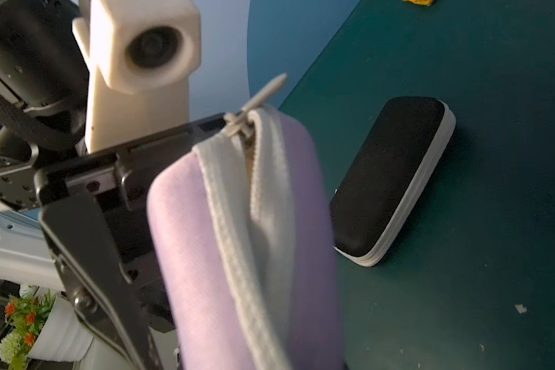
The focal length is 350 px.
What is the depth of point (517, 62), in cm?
34.1
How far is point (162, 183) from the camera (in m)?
0.08
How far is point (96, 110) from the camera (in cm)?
14.8
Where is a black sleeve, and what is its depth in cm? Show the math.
Pixel: (391, 180)
Opposite edges: (343, 255), (431, 97)
Apparent size = √((431 − 343)² + (255 − 97)²) = 181 px
Actual size ≈ 17.6 cm
Depth = focal length × actual size / apparent size = 350 × 17.6 / 181 = 34.0 cm
